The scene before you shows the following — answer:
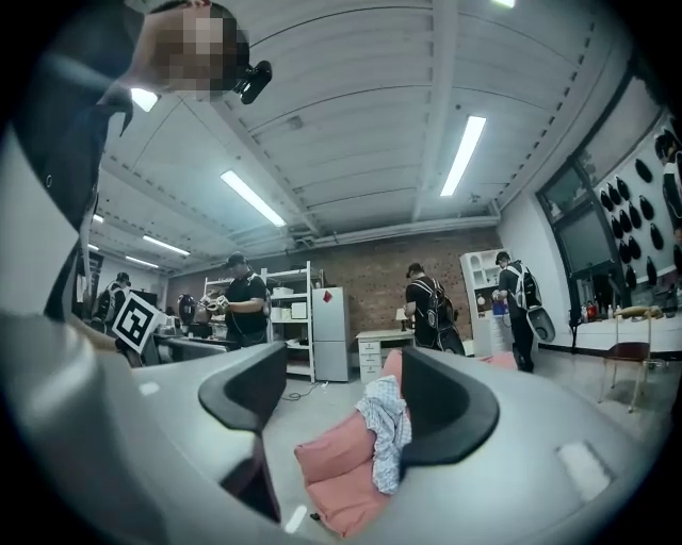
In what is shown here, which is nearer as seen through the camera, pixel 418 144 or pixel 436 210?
pixel 418 144

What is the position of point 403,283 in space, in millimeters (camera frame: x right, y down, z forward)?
(1054, 284, 2820)

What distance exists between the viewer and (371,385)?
66.7 centimetres

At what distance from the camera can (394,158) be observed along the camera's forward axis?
1.722 m

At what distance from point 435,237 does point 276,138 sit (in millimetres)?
3036

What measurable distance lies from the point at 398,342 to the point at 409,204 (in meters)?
2.364

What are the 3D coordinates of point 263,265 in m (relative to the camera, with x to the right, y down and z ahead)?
(-1.955, -0.061, 3.604)

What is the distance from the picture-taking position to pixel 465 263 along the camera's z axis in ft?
8.125

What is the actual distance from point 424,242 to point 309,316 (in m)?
2.501

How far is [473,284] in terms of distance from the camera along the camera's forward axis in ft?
7.457

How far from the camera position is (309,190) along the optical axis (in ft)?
7.229

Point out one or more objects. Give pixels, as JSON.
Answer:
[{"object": "chair", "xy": [339, 469]}, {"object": "garment", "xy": [385, 423]}]

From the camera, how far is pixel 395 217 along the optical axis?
302.7 cm

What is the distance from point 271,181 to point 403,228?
7.179 feet

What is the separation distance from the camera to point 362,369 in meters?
2.118

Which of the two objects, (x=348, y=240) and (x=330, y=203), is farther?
(x=348, y=240)

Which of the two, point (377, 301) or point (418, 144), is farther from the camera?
point (377, 301)

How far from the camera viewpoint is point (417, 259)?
2.873m
